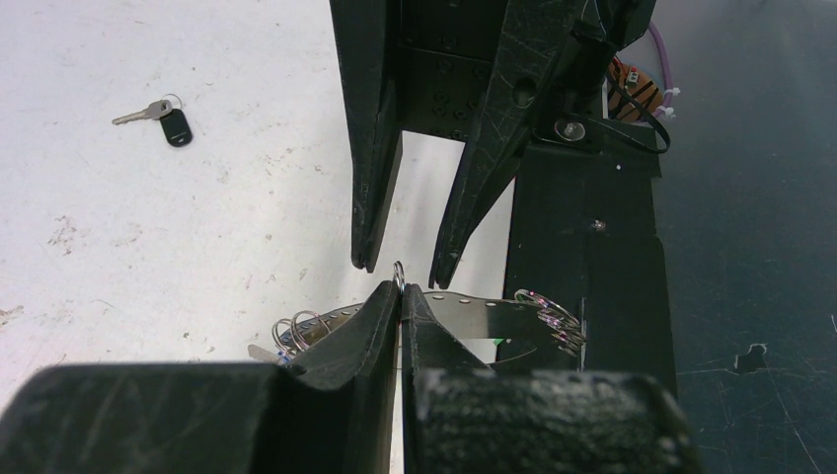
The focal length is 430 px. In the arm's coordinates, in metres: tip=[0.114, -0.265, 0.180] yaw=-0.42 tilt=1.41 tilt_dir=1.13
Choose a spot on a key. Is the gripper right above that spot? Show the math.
Key: pixel (158, 109)
Where the gripper would land: (390, 390)
Offset right in the image: about -0.231 m
Offset up in the image: about 0.250 m
Image right, in the arm's axes = (cos(yaw), sin(yaw)) = (cos(-0.42), sin(-0.42)) = (0.913, -0.408)
Image up, in the arm's axes = (-sin(yaw), cos(yaw)) = (0.408, 0.913)
Move = offset right * image right + offset up * image up = -0.231 * (0.913, -0.408) + 0.250 * (0.408, 0.913) = (-0.109, 0.322) m
Goal = tip + move = (0.114, -0.265) + (-0.109, 0.322) = (0.005, 0.057) m
Length of the move = sqrt((-0.109)^2 + 0.322^2) = 0.340 m
Lined up (within 0.02 m)? 0.340 >= 0.02, so no
